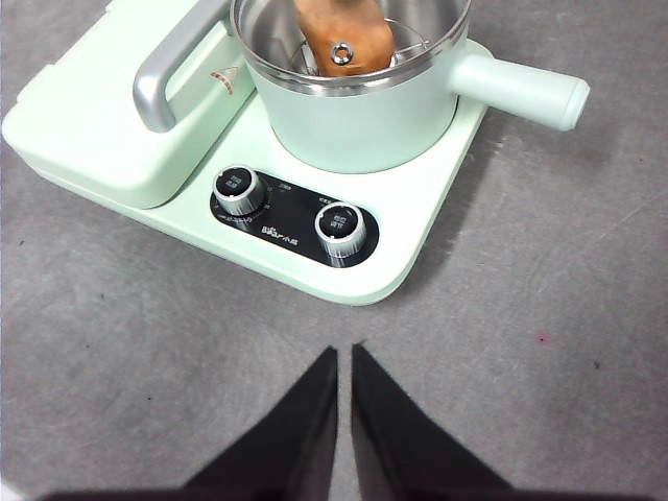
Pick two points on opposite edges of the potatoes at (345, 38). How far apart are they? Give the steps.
True size ≈ 6.0 cm
Endpoints: (306, 38), (392, 38)
Apparent size = 392 − 306 = 86 px
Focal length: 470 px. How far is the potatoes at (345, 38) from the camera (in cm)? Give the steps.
Distance from the camera = focal length × true size / apparent size = 470 × 6.0 / 86 = 32.8 cm
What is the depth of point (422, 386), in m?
0.328
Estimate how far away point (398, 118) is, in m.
0.308
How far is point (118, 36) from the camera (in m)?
0.418
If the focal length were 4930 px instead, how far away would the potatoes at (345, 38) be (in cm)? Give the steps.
Distance from the camera = focal length × true size / apparent size = 4930 × 6.0 / 86 = 344.0 cm
